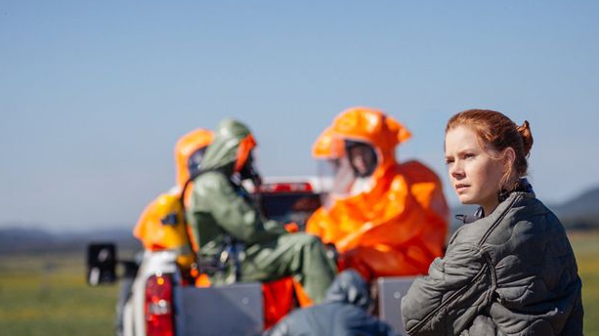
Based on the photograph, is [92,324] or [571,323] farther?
[92,324]

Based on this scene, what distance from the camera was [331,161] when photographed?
850 cm

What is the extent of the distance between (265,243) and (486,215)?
12.1 feet

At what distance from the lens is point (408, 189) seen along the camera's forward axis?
7736 millimetres

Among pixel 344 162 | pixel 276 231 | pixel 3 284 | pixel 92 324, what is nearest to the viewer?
pixel 276 231

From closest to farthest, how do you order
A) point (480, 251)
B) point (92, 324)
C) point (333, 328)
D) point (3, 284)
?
point (480, 251) < point (333, 328) < point (92, 324) < point (3, 284)

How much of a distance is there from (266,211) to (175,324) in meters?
2.71

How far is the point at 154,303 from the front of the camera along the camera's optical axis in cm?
621

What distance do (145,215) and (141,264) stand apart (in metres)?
0.59

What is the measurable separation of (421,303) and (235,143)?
161 inches

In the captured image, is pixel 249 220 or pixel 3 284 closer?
pixel 249 220

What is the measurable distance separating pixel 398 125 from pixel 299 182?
1.23 m

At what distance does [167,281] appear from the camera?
6.27 metres

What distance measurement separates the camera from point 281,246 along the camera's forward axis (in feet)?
22.5

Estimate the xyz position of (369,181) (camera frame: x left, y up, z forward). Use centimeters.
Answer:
(-49, -9, 812)

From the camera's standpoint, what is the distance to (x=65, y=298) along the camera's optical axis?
43185 millimetres

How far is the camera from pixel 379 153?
8010 millimetres

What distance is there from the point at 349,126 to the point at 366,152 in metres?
0.30

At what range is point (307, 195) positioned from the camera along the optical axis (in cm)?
893

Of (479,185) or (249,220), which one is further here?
(249,220)

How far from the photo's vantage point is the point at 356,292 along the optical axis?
19.8 ft

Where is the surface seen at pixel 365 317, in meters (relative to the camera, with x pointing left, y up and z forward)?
(-0.34, -0.78, 6.00)

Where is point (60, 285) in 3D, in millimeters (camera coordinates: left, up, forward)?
(12993, -6391, 62404)
